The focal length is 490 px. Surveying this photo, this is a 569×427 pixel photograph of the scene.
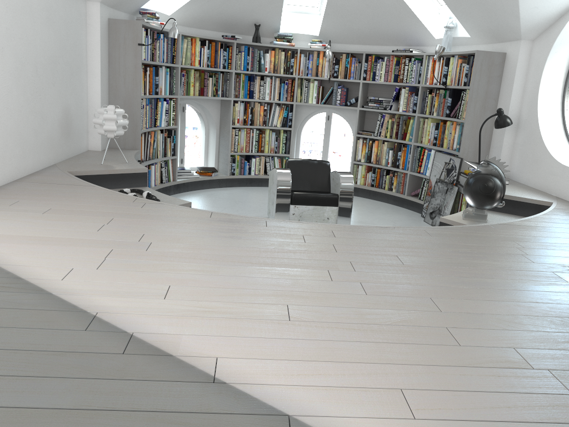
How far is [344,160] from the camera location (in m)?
32.5

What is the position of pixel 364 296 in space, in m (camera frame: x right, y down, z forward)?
(0.33, 0.40, 2.05)

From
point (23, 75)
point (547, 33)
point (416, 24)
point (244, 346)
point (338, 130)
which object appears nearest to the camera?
point (244, 346)

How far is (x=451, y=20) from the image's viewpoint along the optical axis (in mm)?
6044

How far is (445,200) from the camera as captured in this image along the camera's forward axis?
5778mm

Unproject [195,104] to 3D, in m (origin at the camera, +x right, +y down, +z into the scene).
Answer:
(-1.28, -1.35, 7.09)

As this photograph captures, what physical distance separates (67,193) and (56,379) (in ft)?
7.28

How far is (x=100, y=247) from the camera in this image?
93.5 inches

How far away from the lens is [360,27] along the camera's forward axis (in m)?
6.84

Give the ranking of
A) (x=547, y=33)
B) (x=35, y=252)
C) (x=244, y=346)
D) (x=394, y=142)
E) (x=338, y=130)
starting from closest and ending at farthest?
(x=244, y=346), (x=35, y=252), (x=547, y=33), (x=394, y=142), (x=338, y=130)

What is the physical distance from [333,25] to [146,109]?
297 centimetres

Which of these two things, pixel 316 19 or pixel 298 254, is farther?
pixel 316 19

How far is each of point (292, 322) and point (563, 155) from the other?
161 inches

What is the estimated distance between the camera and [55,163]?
4.32 metres

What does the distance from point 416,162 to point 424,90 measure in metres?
0.94

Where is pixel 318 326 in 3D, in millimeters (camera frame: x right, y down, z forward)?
(122, 456, 1757)

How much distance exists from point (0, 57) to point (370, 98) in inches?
193

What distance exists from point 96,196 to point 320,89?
454 cm

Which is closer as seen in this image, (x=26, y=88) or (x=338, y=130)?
(x=26, y=88)

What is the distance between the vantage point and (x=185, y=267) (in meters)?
2.20

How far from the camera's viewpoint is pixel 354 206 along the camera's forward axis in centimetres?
662

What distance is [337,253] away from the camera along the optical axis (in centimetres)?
255

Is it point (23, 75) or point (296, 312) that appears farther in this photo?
point (23, 75)
